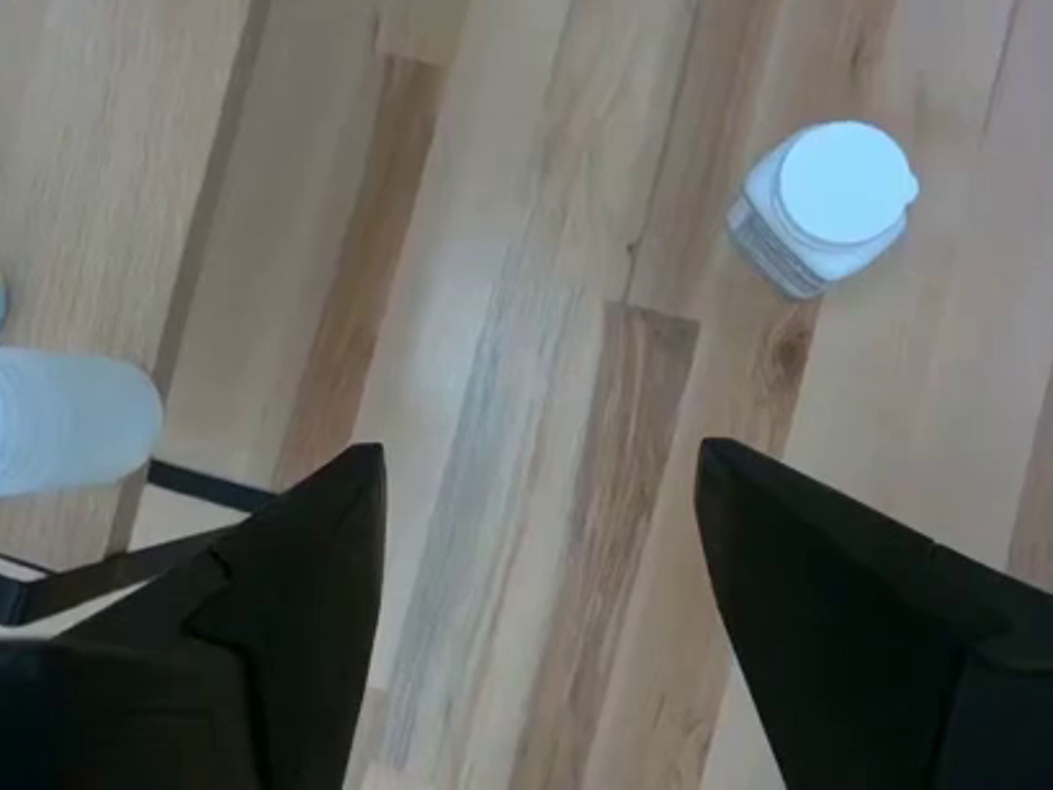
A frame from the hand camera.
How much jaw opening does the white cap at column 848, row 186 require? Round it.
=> The white cap at column 848, row 186: about 0.04 m.
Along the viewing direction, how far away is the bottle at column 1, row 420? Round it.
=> I'd say 0.18 m.
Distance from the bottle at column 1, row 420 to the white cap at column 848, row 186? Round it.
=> They're about 0.24 m apart.
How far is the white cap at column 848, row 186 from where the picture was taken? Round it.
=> Looks like 0.26 m.
